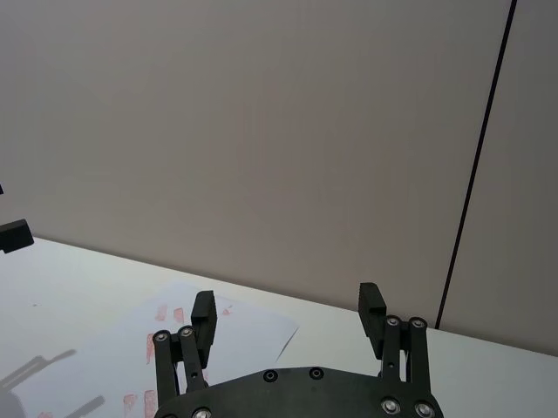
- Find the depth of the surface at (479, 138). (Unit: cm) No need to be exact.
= 32
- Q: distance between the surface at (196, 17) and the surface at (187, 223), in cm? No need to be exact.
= 26
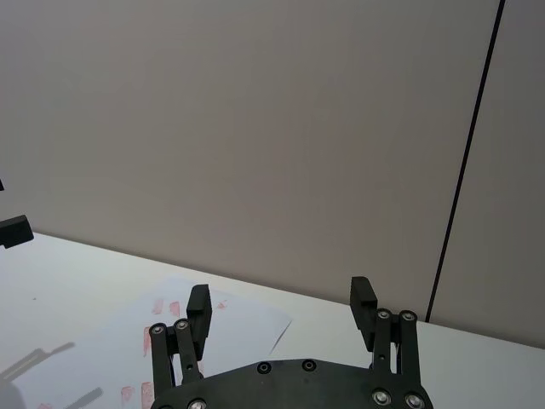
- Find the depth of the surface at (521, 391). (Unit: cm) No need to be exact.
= 33
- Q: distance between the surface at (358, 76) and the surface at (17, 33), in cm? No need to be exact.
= 49
